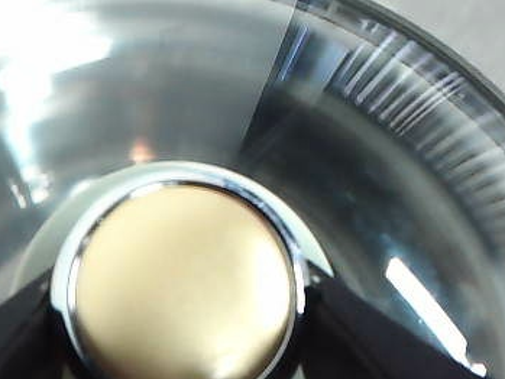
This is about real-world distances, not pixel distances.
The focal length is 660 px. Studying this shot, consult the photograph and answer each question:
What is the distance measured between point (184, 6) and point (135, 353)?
13.1 cm

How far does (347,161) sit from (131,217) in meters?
0.124

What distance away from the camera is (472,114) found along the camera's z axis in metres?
0.196

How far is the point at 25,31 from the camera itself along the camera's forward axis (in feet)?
0.630

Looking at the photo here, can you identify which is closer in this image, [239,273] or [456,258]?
[239,273]

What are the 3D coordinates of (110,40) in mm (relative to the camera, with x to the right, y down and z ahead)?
(-45, -47, 202)

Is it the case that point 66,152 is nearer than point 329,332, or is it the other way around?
point 329,332

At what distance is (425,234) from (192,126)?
3.20 inches

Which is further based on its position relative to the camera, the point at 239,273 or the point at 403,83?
the point at 403,83

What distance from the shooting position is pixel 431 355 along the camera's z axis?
3.79 inches

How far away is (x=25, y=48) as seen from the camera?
194 millimetres

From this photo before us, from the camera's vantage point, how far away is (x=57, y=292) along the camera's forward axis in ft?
0.357

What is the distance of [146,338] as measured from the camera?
9.9 centimetres

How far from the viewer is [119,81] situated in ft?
0.689

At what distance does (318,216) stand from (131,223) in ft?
0.416

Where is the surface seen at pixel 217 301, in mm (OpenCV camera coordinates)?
(-5, 17, 103)

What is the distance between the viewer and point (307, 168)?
0.223 metres

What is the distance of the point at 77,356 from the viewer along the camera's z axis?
0.100 meters

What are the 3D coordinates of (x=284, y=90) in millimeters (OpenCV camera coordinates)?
(10, -32, 214)
